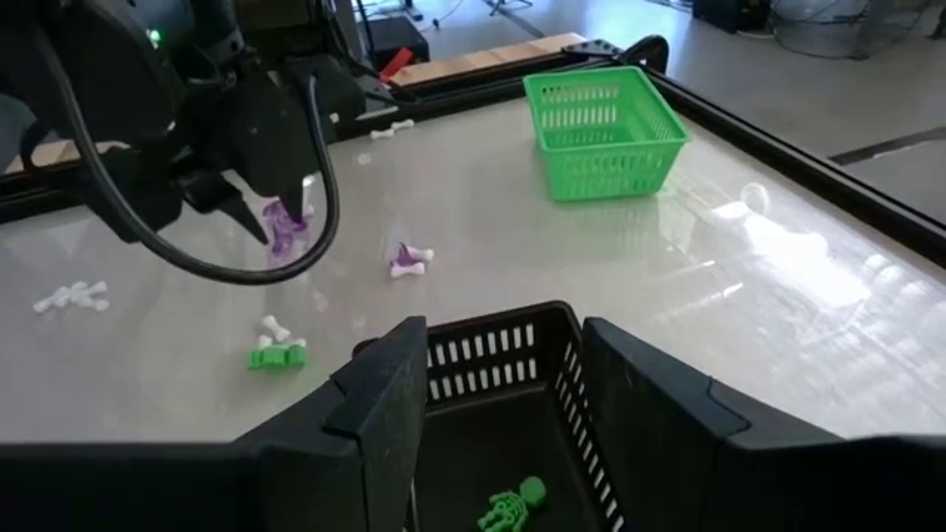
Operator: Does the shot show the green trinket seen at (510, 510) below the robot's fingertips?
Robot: yes
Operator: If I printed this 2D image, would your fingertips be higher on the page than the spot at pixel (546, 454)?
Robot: yes
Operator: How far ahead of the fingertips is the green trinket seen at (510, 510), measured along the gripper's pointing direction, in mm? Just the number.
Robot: 65
